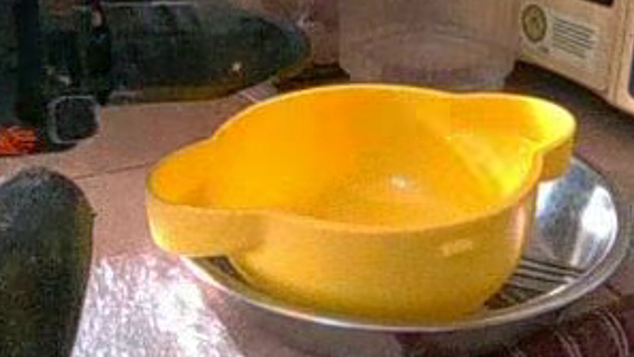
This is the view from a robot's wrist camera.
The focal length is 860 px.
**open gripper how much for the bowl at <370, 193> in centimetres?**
The real-world width of the bowl at <370, 193> is close to 11.8 cm.

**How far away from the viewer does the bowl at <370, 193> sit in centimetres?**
Seen from the camera, the bowl at <370, 193> lies at a depth of 32.5 cm.

